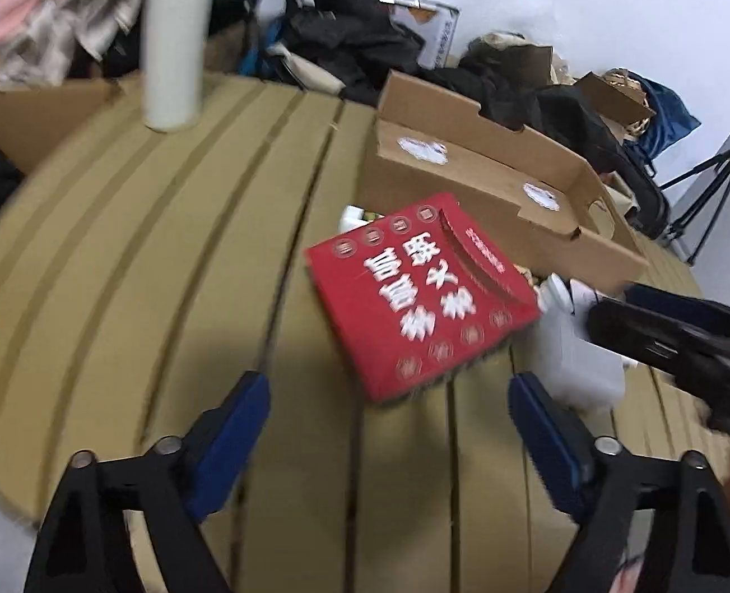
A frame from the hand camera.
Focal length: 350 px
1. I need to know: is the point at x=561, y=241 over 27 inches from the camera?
No
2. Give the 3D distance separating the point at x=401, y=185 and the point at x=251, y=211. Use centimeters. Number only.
12
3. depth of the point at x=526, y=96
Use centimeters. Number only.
44
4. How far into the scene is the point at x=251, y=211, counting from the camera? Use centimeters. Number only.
25
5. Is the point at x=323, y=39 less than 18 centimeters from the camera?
No
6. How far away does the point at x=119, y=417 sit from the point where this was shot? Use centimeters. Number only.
14
